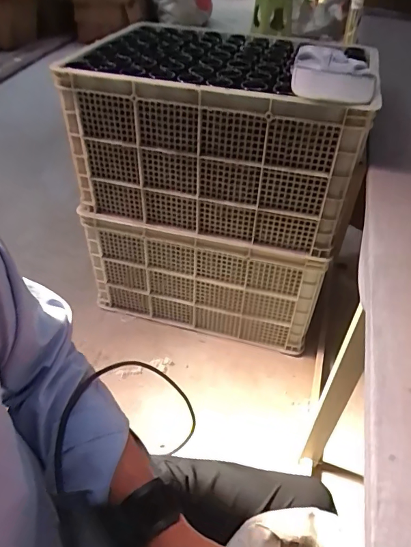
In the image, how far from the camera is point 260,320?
138.2 centimetres

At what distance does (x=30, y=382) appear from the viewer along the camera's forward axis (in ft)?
1.191

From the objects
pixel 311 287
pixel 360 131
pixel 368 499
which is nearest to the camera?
pixel 368 499

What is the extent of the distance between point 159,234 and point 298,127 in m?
0.517

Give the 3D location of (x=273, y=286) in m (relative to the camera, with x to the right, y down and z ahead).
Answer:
(0.204, 0.040, 1.250)

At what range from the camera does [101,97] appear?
1.030 metres

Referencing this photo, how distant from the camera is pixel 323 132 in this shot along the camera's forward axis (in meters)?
0.916

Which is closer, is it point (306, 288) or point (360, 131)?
point (360, 131)

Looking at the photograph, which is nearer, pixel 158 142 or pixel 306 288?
pixel 158 142

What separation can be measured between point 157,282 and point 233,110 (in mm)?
647

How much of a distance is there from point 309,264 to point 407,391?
677mm

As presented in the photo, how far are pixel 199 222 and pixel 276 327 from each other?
0.459m

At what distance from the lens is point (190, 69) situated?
104.1 cm

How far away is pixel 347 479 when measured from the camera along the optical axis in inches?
44.14

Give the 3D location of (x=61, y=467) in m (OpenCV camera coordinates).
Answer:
(-0.124, 0.167, 0.359)

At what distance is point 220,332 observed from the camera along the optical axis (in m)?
1.450

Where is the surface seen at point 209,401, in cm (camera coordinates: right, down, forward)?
(1.4, 41.1, 133.7)

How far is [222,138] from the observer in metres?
1.014

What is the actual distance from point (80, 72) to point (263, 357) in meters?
0.963

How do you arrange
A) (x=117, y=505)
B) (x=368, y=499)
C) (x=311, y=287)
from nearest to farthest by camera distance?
(x=117, y=505) → (x=368, y=499) → (x=311, y=287)

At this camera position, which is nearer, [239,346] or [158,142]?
[158,142]

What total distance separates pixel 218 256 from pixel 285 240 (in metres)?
0.204

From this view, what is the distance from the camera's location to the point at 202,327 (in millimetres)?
1473
